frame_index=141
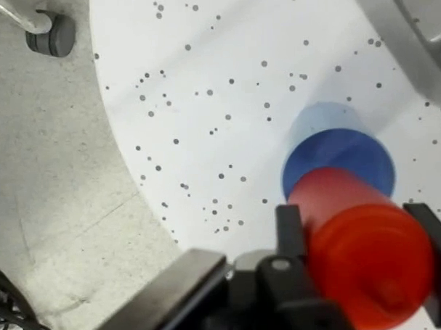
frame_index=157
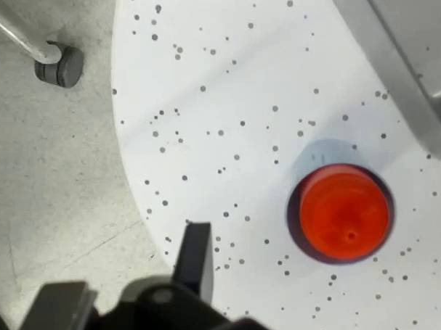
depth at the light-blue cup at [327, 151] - 28 cm
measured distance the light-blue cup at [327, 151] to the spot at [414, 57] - 10 cm
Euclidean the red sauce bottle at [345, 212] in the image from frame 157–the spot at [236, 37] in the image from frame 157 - 12 cm
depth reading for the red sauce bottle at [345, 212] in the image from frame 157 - 20 cm
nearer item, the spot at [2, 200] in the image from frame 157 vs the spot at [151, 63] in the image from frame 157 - The spot at [151, 63] in the image from frame 157
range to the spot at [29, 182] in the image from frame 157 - 92 cm
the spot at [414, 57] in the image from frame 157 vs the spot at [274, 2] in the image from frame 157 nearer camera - The spot at [274, 2] in the image from frame 157
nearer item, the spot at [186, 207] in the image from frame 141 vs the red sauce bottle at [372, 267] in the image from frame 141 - The red sauce bottle at [372, 267] in the image from frame 141
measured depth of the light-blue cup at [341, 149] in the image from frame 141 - 21 cm
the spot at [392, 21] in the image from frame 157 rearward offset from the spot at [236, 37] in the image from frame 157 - 4 cm
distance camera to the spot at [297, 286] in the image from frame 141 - 11 cm
